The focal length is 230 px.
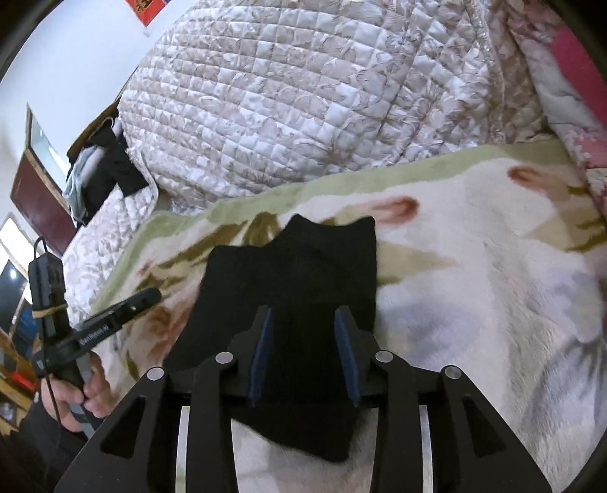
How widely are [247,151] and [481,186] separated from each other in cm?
37.5

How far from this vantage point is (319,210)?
288 mm

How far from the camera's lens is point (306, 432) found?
0.130 m

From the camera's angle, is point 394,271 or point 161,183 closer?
point 394,271

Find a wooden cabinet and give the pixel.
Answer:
(33, 197)

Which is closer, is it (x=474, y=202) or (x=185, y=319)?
(x=474, y=202)

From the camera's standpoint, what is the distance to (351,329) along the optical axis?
0.096m

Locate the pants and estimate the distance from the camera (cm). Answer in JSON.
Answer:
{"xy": [304, 273], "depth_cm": 21.0}

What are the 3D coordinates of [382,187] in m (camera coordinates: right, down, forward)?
(0.105, -0.087, 0.281)

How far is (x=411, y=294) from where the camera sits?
0.567 ft

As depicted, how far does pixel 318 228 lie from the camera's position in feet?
0.792

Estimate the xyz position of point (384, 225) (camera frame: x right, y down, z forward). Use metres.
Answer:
(0.087, -0.031, 0.234)

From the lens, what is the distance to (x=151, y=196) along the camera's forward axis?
0.527m

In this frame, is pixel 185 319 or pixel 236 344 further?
pixel 185 319

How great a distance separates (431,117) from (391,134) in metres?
0.071

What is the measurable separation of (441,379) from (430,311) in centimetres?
10.8

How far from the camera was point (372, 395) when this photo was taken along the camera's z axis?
0.205 ft

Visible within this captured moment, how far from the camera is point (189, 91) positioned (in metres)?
0.356

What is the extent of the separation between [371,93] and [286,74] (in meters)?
0.143
